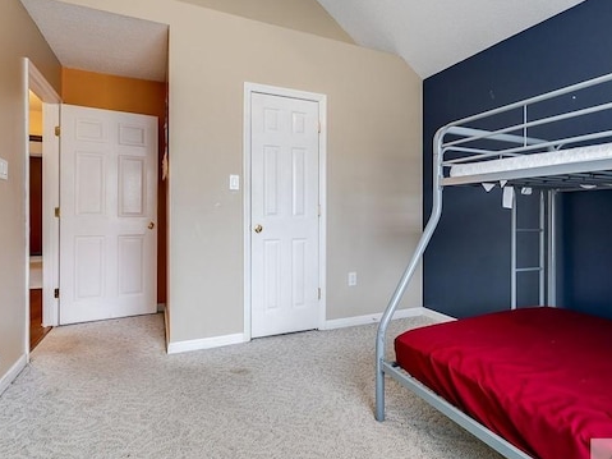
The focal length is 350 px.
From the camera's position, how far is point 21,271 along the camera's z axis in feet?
7.83

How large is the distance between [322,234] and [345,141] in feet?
2.82

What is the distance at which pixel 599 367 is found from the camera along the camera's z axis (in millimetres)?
1288

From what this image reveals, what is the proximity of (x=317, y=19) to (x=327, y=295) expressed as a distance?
241cm

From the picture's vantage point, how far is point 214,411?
1.84 metres

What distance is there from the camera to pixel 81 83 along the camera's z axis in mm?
3415

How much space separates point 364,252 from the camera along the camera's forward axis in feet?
10.7

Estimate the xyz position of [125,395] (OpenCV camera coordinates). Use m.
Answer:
(-0.99, 0.91, 2.00)

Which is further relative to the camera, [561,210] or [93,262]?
[93,262]

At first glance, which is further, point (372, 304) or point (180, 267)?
point (372, 304)

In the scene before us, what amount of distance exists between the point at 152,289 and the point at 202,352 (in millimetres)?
1312

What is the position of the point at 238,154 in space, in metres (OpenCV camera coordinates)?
(-0.52, -0.58, 2.73)

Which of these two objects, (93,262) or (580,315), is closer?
(580,315)

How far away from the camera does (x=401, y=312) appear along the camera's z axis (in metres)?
3.38

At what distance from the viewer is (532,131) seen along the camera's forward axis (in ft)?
8.22

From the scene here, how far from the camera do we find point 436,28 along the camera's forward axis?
286 cm

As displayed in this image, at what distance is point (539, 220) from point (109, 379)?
301cm

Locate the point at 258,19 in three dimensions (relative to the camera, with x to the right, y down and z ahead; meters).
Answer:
(-0.37, -1.67, 2.79)

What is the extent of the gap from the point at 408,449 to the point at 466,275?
6.10ft

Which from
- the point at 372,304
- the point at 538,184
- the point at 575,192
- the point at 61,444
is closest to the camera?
the point at 61,444

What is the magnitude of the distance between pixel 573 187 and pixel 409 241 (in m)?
1.51

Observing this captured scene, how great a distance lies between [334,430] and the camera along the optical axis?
65.4 inches

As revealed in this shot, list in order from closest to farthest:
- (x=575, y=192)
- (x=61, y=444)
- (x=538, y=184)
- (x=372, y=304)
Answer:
(x=61, y=444) → (x=538, y=184) → (x=575, y=192) → (x=372, y=304)
